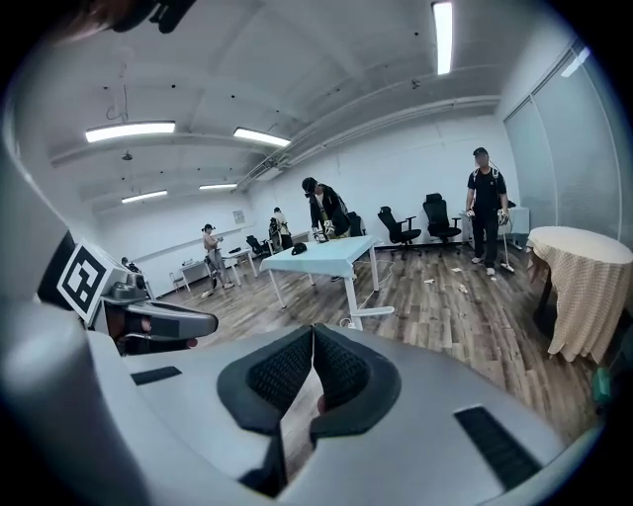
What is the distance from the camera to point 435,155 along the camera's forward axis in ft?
7.284

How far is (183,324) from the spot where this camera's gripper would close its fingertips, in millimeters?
137

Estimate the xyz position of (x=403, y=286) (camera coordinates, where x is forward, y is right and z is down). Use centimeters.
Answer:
(182.1, 120.0, 47.8)

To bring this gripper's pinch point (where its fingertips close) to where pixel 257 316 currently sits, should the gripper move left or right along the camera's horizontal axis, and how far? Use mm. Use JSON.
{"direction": "left", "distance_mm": 785}

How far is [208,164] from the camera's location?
3.202m

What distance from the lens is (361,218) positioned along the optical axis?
3.603m

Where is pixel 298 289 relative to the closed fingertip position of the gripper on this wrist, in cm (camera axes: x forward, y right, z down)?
(242.6, -27.0, 61.0)

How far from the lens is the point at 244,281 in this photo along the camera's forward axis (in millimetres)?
3594

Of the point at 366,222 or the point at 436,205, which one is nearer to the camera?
the point at 436,205

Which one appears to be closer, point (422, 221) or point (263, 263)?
point (263, 263)

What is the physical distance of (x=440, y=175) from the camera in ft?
7.489

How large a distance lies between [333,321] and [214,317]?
1.575 metres

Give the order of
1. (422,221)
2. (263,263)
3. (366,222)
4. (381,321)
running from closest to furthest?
1. (381,321)
2. (263,263)
3. (422,221)
4. (366,222)

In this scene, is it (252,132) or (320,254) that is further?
(252,132)

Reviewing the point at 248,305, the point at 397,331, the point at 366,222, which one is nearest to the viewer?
the point at 397,331

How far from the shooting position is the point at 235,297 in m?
2.679

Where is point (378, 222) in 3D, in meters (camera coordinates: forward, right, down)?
(3.377, 1.530, -0.669)

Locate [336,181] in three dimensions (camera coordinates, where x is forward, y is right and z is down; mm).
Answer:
(3725, 597, -1842)

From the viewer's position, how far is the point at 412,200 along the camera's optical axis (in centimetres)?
277.3

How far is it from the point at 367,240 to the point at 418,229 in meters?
1.925

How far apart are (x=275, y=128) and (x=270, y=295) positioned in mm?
3692

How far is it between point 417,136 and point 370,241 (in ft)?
9.378

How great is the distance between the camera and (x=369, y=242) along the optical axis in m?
1.556

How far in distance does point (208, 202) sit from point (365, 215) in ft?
17.846

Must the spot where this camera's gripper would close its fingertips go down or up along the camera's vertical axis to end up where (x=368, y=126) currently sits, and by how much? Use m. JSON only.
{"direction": "up", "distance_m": 2.597}

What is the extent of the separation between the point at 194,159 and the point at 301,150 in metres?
2.773

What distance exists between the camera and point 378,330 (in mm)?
1249
